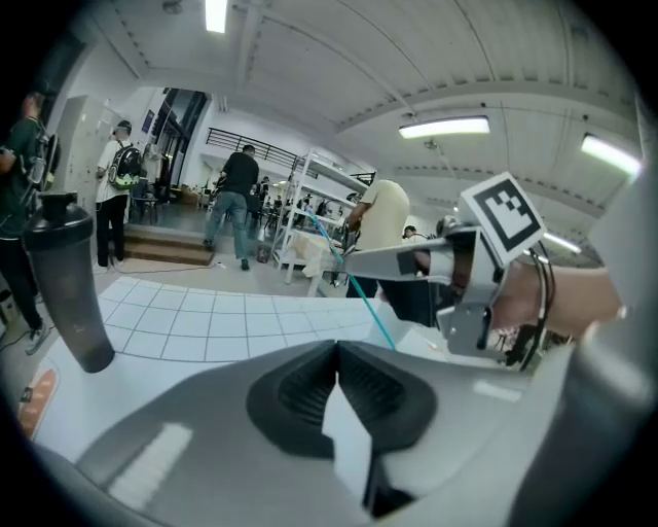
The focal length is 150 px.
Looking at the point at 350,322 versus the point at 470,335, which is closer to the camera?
the point at 470,335

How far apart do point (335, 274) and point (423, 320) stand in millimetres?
1295

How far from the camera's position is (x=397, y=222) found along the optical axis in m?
1.185

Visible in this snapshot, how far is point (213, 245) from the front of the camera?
2.054 meters

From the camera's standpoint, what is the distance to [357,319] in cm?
40.9

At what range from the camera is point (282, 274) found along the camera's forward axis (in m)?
2.342

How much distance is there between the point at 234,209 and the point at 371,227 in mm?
1779

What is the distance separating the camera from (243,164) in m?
1.667

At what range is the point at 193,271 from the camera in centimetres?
155.1

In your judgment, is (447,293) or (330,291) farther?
(330,291)

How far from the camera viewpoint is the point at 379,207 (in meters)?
1.149

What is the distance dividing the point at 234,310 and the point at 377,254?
313 millimetres

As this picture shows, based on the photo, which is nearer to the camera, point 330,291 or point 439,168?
point 330,291

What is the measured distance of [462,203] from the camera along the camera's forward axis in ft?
0.336

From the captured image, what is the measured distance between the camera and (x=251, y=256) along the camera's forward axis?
2.551 metres

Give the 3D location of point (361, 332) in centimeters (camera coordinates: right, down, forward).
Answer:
(7.0, 17.2, 35.9)

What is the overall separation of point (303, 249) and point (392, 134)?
262.7cm

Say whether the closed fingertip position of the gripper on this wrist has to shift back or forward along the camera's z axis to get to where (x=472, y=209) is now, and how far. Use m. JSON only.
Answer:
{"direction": "back", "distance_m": 0.019}

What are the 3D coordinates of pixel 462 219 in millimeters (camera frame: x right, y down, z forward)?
(117, -39, 114)

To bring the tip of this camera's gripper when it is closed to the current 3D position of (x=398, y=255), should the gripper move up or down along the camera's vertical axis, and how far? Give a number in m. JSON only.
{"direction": "up", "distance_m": 0.060}

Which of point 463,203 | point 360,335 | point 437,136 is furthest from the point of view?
point 437,136

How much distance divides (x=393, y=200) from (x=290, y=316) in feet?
3.766

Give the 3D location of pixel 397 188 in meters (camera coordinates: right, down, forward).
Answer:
(0.521, -0.602, 1.133)

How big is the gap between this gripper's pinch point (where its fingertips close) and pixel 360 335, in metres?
0.275

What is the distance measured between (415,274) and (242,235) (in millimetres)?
2276

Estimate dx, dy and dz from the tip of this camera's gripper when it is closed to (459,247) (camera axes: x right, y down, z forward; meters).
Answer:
(0.098, -0.067, -0.001)

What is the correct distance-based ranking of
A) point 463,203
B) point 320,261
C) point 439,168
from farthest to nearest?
point 439,168 > point 320,261 > point 463,203
